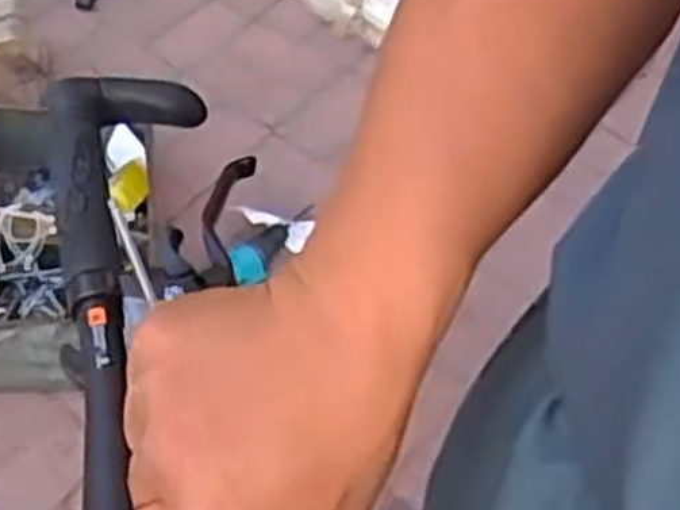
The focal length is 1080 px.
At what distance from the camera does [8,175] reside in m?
1.622

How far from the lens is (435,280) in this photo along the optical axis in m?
0.389

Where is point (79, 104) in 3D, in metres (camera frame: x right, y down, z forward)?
(-0.150, -0.086, 0.601)

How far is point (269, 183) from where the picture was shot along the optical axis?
1698mm

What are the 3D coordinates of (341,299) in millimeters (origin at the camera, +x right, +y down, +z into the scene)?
(-1, 15, 377)

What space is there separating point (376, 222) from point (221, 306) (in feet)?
0.207

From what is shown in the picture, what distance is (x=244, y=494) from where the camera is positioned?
359mm

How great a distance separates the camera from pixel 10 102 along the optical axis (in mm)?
1750

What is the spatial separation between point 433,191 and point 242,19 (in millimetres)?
1604

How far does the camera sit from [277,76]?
182.3cm

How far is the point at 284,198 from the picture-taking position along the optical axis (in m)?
1.691

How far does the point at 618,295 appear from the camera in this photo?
29.8cm

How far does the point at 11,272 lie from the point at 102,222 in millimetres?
983

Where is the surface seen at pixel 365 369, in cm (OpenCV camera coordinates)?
(0.7, 3.8, 37.8)

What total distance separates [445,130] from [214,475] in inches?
5.61

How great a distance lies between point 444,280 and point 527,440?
0.196 feet

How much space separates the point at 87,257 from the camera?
0.533m

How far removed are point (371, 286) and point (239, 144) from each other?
135.6 cm
